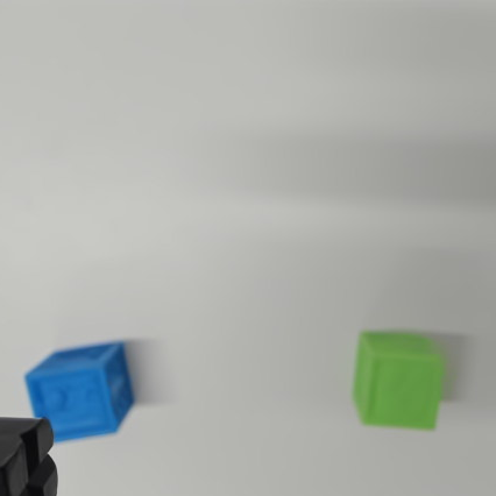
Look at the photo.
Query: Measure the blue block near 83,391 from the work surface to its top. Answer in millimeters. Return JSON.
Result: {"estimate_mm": 59}
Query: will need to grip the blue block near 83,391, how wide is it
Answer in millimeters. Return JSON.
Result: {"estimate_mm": 68}
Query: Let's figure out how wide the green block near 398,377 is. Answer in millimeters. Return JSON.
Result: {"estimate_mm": 66}
